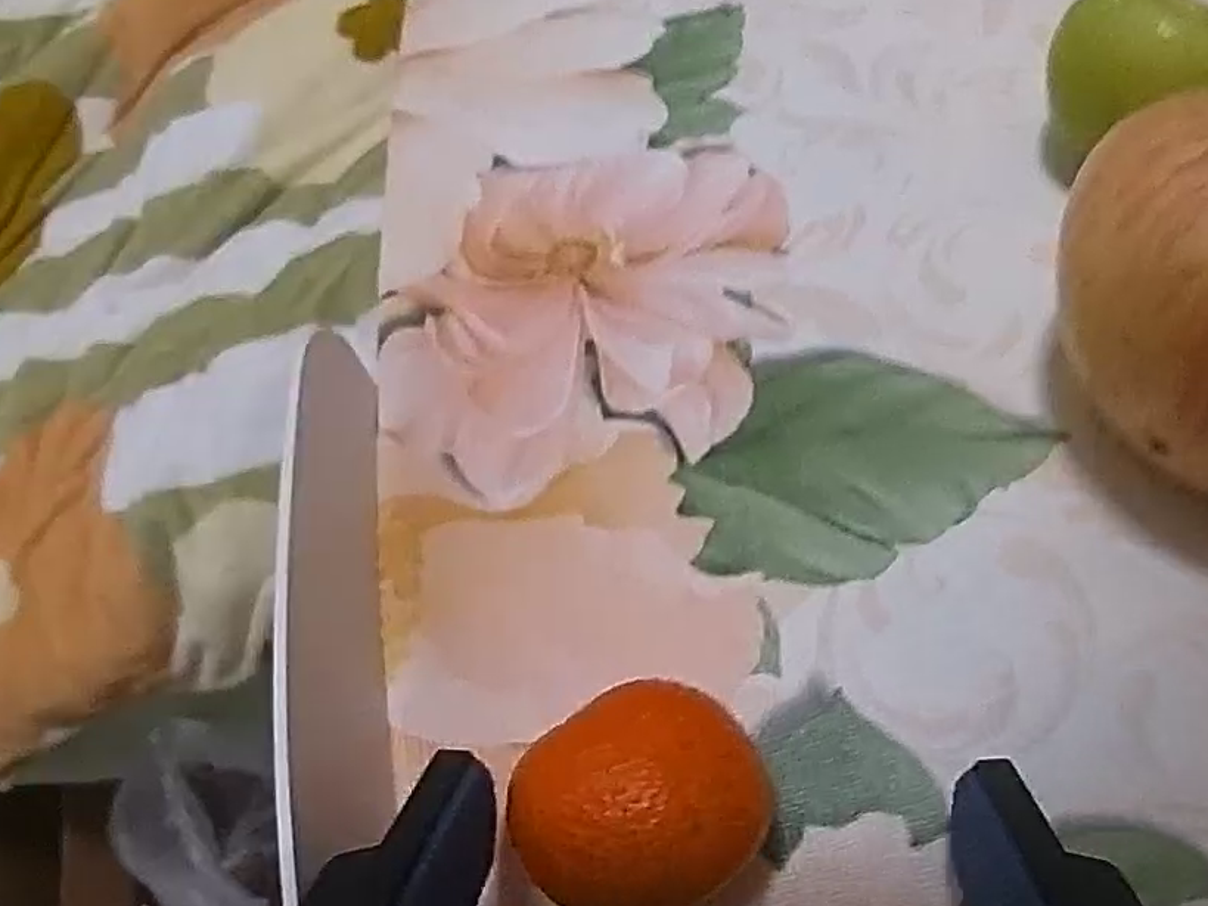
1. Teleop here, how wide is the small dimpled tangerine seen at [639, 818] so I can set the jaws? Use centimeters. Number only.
3.5
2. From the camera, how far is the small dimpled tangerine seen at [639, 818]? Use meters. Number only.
0.109
